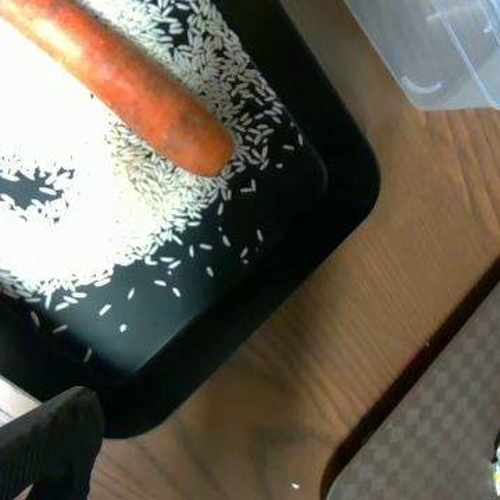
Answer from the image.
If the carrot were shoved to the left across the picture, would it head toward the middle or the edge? the edge
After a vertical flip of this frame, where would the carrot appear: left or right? left
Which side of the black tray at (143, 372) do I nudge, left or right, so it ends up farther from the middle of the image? right
